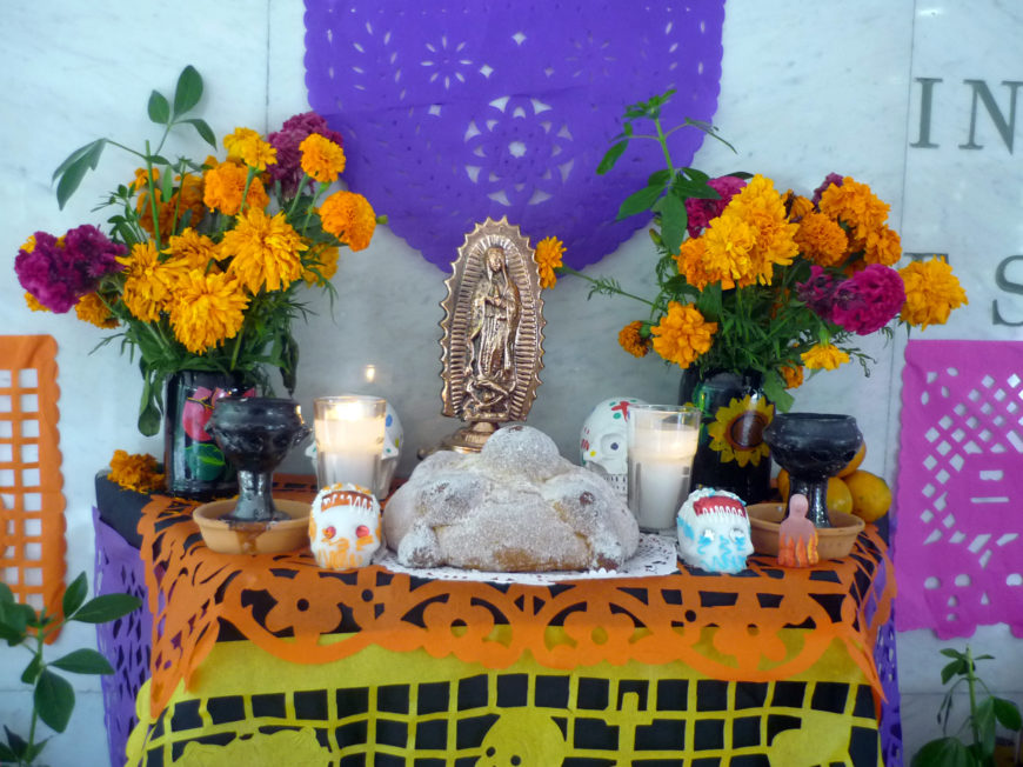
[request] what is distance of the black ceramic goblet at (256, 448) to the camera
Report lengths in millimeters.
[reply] 761 mm
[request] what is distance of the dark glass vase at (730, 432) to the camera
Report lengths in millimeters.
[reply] 905 mm
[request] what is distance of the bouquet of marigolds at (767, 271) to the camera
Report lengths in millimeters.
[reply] 840 mm
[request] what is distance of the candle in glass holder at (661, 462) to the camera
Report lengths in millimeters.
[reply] 839 mm
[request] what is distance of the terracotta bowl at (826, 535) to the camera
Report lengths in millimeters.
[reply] 779 mm
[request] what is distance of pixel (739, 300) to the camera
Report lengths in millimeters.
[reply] 883 mm
